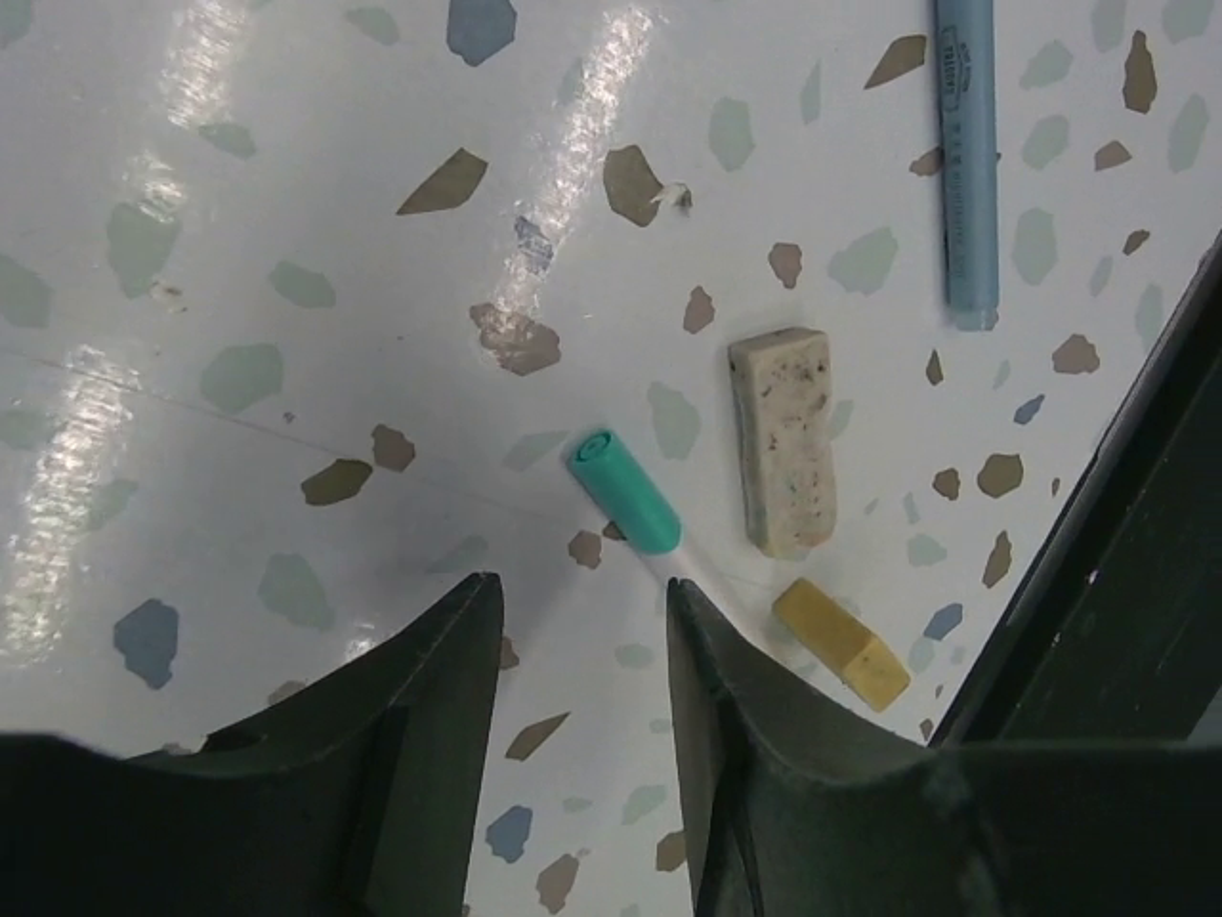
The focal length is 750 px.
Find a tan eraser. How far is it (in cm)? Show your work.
Position in the image: (829, 631)
Edges: (787, 591), (897, 694)
Size in the image = sqrt((897 - 787)**2 + (694 - 591)**2) = 151 px
True size ~ 3.7 cm
Distance from the camera = focal length * true size / size in the image = 750 * 3.7 / 151 = 18.4 cm
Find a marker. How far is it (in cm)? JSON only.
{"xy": [604, 467], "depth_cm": 16.4}
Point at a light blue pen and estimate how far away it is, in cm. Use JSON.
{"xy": [965, 172], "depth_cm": 17.4}
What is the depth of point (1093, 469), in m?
0.239
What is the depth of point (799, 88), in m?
0.158
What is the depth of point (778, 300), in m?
0.174
